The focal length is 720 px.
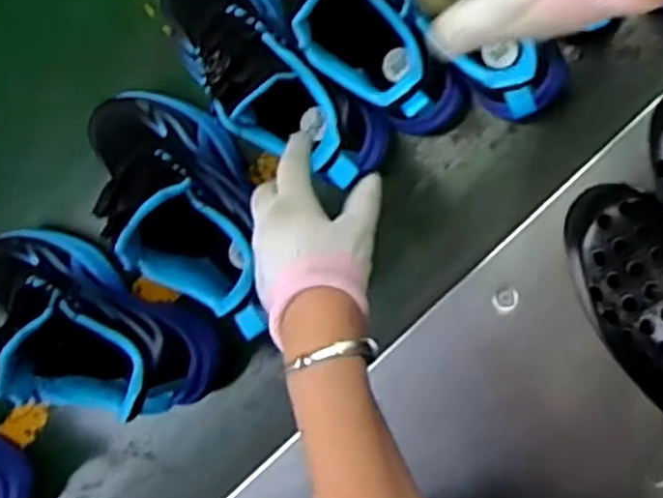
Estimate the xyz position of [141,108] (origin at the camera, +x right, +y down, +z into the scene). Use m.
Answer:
(-0.153, -0.122, 0.640)

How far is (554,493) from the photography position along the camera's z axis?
596 mm

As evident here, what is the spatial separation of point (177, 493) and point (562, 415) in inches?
13.94

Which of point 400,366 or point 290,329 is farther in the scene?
point 400,366

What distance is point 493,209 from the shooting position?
0.569 meters

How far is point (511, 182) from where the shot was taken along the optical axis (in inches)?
22.02

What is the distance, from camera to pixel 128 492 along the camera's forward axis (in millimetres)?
749

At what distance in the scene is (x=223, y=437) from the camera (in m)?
0.698

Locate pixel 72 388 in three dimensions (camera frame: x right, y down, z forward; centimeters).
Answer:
(-19.7, 10.5, 64.7)

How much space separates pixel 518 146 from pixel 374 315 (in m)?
0.187

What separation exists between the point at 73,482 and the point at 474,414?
0.403 metres

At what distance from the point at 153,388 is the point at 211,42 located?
0.874 ft

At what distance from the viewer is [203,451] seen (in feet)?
2.315

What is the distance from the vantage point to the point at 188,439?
71.3 cm

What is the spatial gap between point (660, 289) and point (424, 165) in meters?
0.241

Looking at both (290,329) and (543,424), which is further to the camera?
(543,424)

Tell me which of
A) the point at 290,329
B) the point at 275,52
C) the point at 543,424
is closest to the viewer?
the point at 290,329

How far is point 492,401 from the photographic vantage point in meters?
0.602

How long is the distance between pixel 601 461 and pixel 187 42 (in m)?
0.478

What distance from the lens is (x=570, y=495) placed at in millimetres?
591

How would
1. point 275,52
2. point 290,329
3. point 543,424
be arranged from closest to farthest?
point 290,329
point 275,52
point 543,424

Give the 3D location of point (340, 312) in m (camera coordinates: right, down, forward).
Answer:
(0.009, 0.035, 0.435)

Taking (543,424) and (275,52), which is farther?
(543,424)
